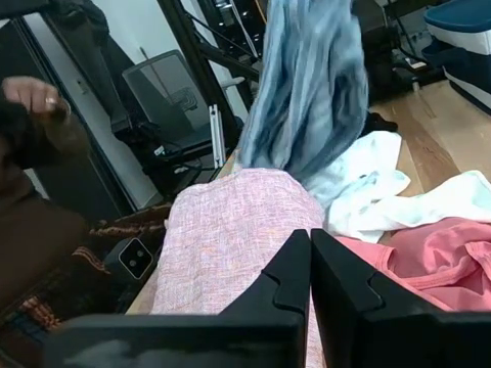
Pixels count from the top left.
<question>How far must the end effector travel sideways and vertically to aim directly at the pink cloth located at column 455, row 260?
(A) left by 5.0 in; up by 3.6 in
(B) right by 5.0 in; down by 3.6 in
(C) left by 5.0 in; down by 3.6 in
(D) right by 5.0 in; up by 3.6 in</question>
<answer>(B)</answer>
